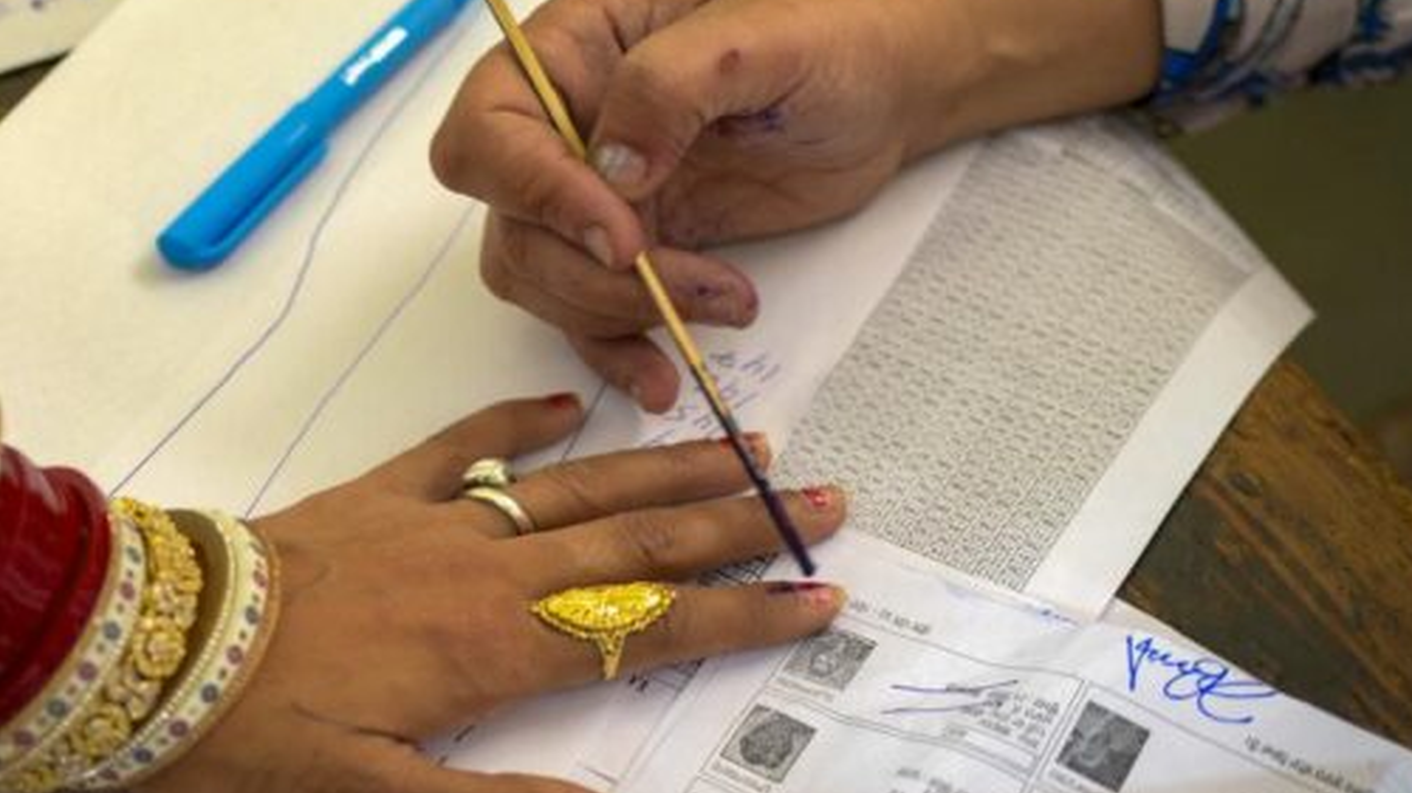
**Question:** Measure how far the gold ring at pixel (605, 616) and the point at (354, 340) are from each other. Measure in centimeters.
**Answer:** 12.0

**Question:** For this image, is the camera closer to the pen cap or not, when compared with the gold ring at pixel (605, 616)? Answer yes or no.
**Answer:** no

**Question:** Please estimate how far the pen cap at pixel (244, 196) lies from the point at (955, 402). Measure in centimeters.
**Answer:** 19.1

**Question:** How far from the camera would you say the point at (955, 402) is (centimeters)?
**Answer:** 60.0

